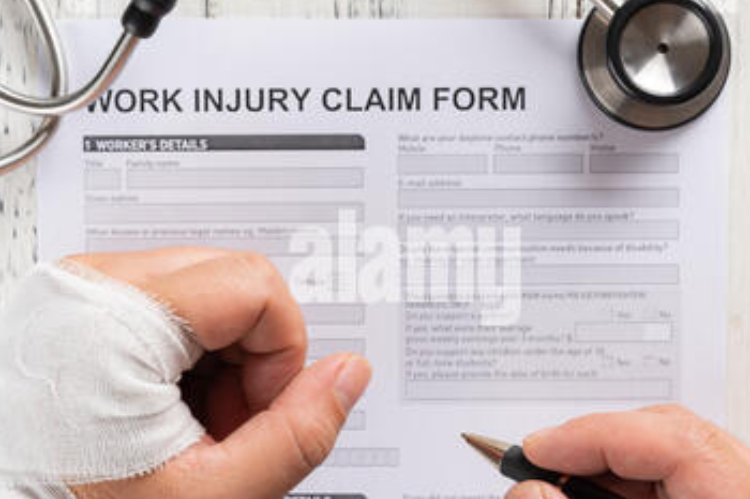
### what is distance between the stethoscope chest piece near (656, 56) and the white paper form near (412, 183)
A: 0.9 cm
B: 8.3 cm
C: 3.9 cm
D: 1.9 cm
B

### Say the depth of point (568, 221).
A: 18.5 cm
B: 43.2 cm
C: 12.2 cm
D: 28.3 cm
B

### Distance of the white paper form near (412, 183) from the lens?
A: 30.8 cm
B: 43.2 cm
B

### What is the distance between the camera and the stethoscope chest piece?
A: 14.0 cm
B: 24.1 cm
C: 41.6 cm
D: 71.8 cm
C

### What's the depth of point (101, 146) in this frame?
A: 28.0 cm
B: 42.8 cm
B

